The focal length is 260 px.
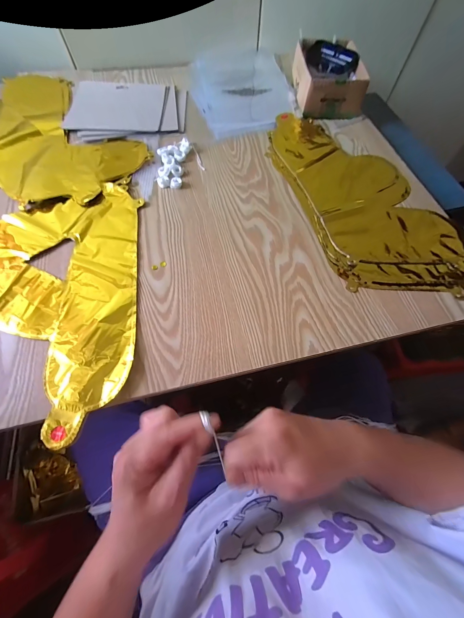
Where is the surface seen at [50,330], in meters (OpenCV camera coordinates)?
(-0.241, 0.028, 0.346)

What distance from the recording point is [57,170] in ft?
1.599

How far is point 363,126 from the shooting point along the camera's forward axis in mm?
575

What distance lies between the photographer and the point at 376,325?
360mm

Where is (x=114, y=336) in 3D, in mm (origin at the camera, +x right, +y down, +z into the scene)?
(-155, 37, 343)

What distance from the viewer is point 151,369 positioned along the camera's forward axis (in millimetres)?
328

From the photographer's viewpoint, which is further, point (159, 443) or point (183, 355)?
point (183, 355)

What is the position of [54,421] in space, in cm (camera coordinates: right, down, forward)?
(-19.9, 12.6, 29.1)

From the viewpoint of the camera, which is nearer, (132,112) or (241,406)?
(132,112)

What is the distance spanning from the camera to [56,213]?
445mm

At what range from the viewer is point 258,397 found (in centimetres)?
105.8

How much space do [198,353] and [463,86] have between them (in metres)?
1.701

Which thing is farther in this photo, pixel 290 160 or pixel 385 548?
pixel 290 160

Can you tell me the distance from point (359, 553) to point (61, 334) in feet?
1.262

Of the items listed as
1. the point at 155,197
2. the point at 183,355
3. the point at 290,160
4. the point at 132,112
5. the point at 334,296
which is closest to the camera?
the point at 183,355

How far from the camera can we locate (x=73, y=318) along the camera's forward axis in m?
0.357

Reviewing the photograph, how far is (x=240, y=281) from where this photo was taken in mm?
390

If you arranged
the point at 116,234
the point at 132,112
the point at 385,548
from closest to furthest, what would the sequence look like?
1. the point at 385,548
2. the point at 116,234
3. the point at 132,112

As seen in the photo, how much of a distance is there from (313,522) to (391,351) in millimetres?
494

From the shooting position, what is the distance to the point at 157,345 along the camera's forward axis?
13.52 inches

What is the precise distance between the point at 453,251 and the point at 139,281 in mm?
492

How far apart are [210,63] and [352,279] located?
0.705 meters

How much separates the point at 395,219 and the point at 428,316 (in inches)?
7.50
